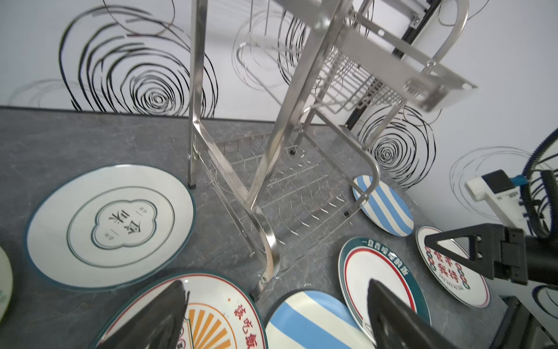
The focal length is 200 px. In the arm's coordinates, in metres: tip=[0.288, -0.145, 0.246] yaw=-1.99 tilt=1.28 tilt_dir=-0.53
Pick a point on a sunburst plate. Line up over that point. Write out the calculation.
Sunburst plate: pixel (211, 320)
Where the gripper would land: below the picture
Offset right in the picture ≈ -0.007 m
Offset up in the picture ≈ 0.032 m
Picture right, in the arm's axes = (cos(yaw), sin(yaw)) = (cos(-1.99), sin(-1.99)) = (-0.407, -0.913)
Picture up, in the arm's axes = (-sin(yaw), cos(yaw)) = (0.913, -0.407)
Move = offset right × picture right + offset up × picture up = -0.007 × (-0.407, -0.913) + 0.032 × (0.913, -0.407) = (0.032, -0.007) m
Target = tip + move = (0.288, -0.145) + (0.032, -0.007) = (0.320, -0.152) m
Distance to move = √(0.032² + (-0.007)²) = 0.033 m
Lined up to begin with (within 0.02 m)? 0.033 ≥ 0.02, so no
